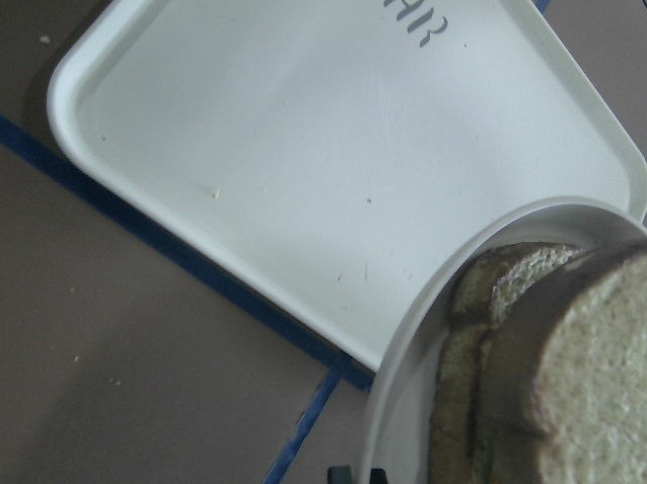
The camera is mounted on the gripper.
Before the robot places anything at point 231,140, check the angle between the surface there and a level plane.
~0°
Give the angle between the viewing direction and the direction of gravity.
~27°
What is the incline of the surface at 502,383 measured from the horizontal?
~84°
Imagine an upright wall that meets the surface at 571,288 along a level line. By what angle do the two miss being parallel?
~1°
